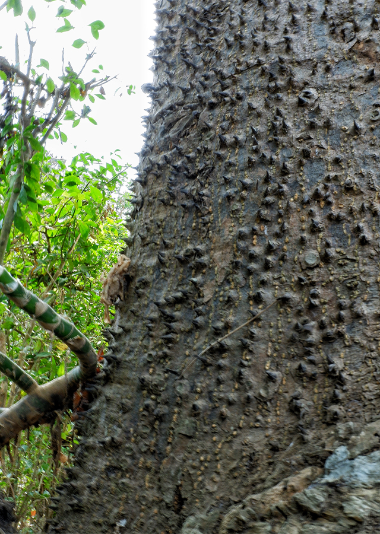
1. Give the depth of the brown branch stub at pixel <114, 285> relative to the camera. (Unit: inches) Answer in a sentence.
Along the camera's viewing axis, the brown branch stub at pixel <114, 285> is 52.6 inches out.
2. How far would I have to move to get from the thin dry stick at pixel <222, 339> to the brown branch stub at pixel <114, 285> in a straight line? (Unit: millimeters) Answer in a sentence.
The thin dry stick at pixel <222, 339> and the brown branch stub at pixel <114, 285> are 344 millimeters apart.
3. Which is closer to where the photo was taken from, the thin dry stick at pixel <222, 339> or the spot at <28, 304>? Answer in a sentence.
In this photo, of the thin dry stick at pixel <222, 339> and the spot at <28, 304>, the one closer to the camera is the thin dry stick at pixel <222, 339>.
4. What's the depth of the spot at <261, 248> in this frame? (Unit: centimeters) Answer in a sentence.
Relative to the camera, the spot at <261, 248> sits at a depth of 116.0 centimeters.
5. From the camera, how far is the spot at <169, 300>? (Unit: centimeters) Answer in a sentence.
The range from the camera to the spot at <169, 300> is 121.5 centimeters.
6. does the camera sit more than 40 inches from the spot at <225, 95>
yes
